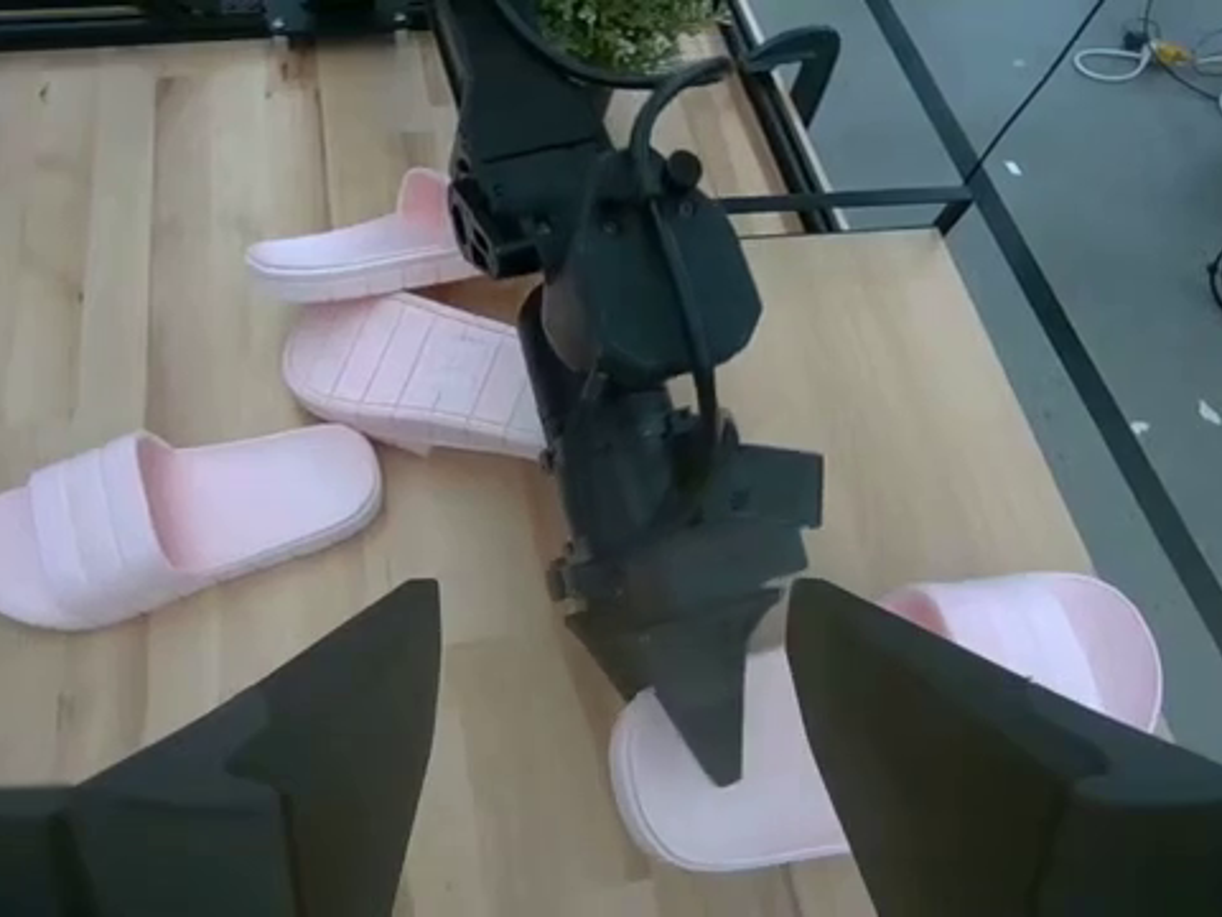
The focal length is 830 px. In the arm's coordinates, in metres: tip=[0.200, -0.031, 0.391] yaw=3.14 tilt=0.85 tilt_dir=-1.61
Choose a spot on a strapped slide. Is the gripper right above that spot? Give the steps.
Strapped slide: pixel (143, 520)
Going straight down, the gripper lands at: (534, 836)
Error right in the picture ≈ -0.226 m
Error up in the picture ≈ 0.159 m
Picture right, in the arm's axes = (cos(yaw), sin(yaw)) = (cos(3.14), sin(3.14)) = (-1.000, 0.002)
Picture up, in the arm's axes = (-sin(yaw), cos(yaw)) = (-0.002, -1.000)
Move = error right × picture right + error up × picture up = -0.226 × (-1.000, 0.002) + 0.159 × (-0.002, -1.000) = (0.226, -0.159) m
New position = tip + move = (0.200, -0.031) + (0.226, -0.159) = (0.426, -0.190) m
Length of the move = √(0.226² + (-0.159)²) = 0.276 m
Lined up (within 0.02 m)? 0.276 ≥ 0.02, so no
